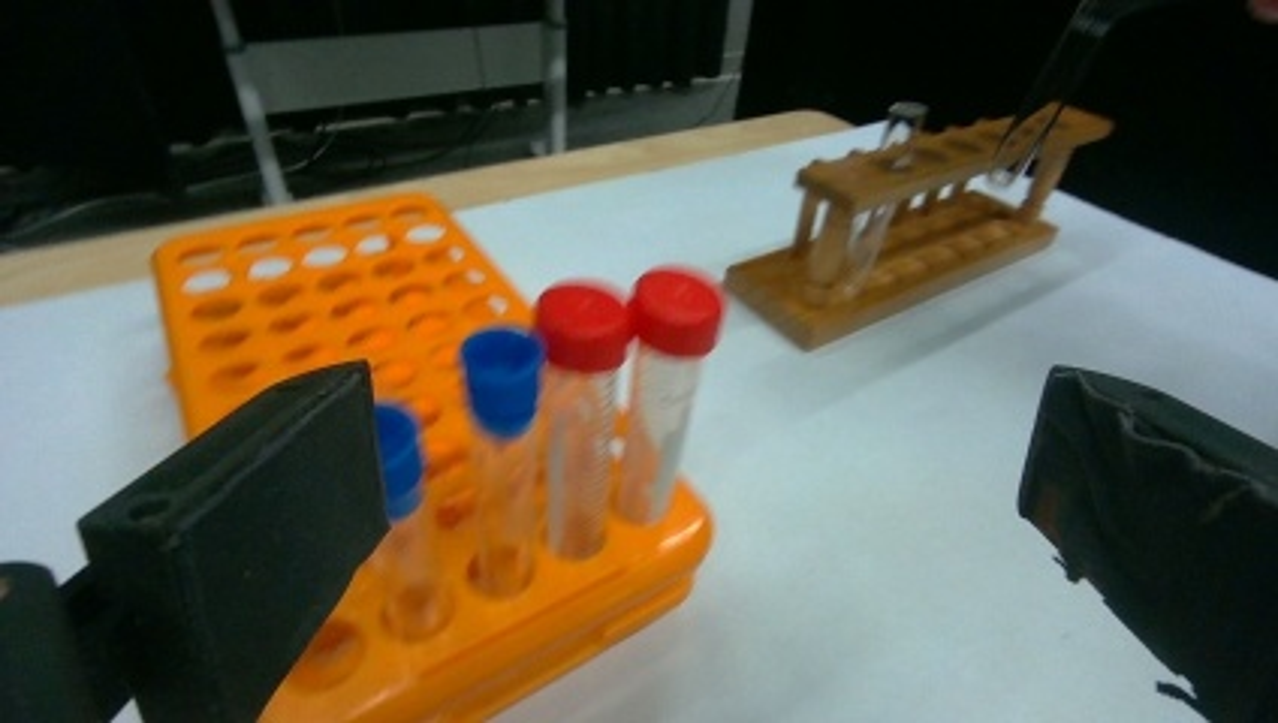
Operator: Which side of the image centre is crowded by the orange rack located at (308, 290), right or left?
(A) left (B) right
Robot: A
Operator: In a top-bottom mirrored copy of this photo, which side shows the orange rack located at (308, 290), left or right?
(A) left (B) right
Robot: A
